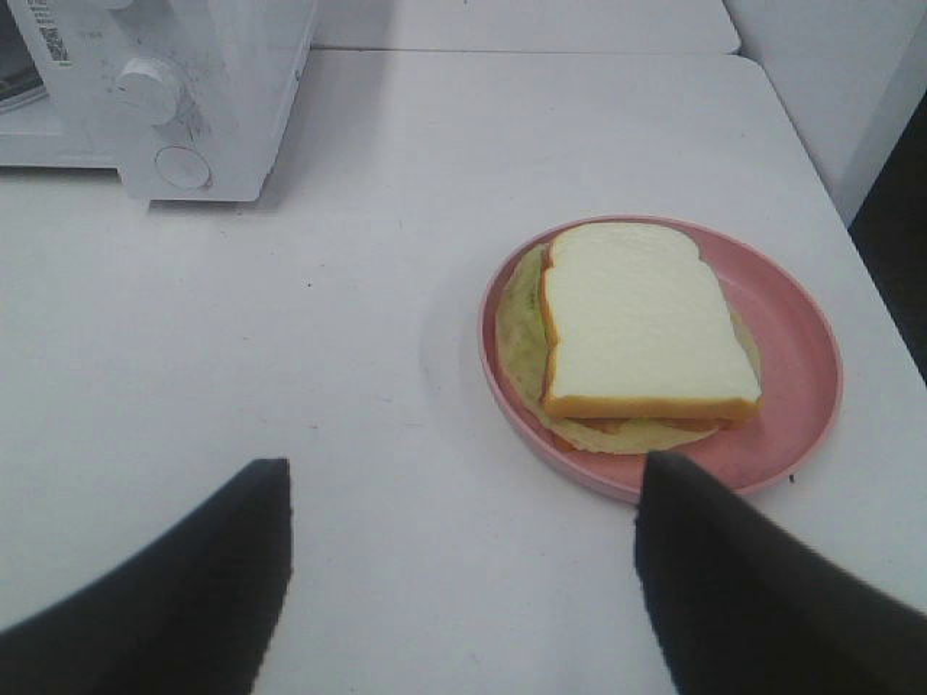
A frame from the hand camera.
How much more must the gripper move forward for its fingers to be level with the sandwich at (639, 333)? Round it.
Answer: Estimated 27 centimetres.
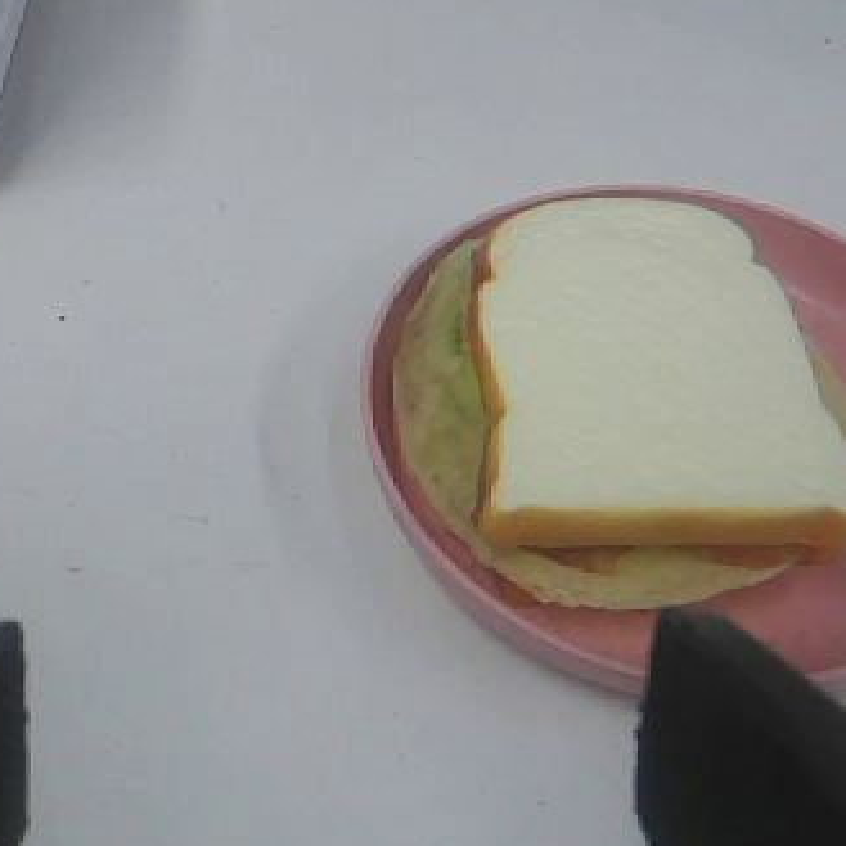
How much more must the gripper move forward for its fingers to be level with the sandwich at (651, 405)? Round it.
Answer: Estimated 26 centimetres.
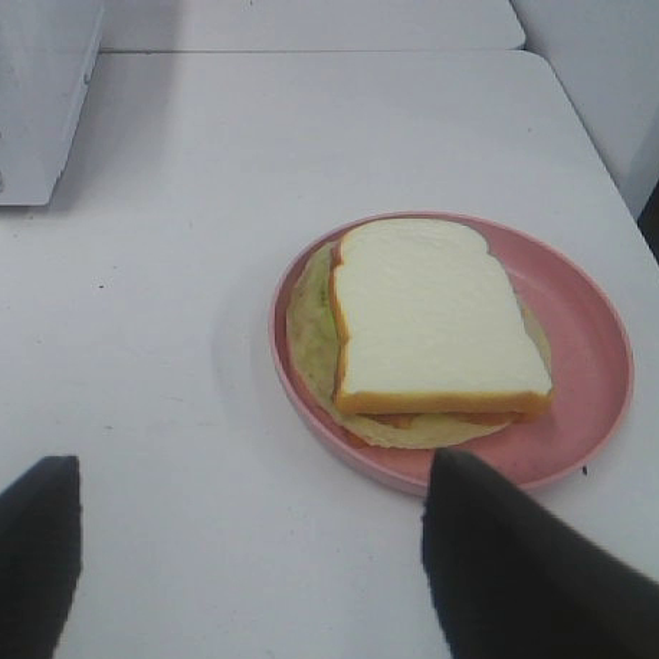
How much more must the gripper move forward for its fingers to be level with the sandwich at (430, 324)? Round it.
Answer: Estimated 27 centimetres.
